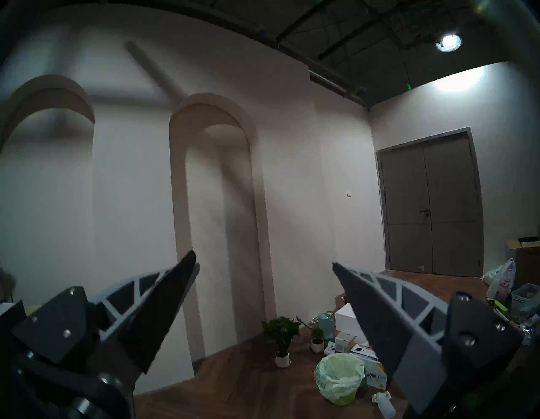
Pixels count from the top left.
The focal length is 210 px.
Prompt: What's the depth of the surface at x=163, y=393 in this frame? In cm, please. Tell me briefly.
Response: Roughly 112 centimeters from the viewpoint.

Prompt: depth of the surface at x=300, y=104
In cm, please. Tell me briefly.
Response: Maybe 226 centimeters.

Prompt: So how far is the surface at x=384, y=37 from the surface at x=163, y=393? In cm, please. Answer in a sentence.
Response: It's about 654 centimeters.

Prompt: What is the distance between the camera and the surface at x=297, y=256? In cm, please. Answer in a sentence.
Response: It's roughly 201 centimeters from the lens.

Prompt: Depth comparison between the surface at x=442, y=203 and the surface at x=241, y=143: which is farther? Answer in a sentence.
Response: The surface at x=442, y=203 is further away.

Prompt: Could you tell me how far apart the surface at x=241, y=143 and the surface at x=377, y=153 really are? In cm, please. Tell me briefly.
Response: Estimated: 282 centimeters.

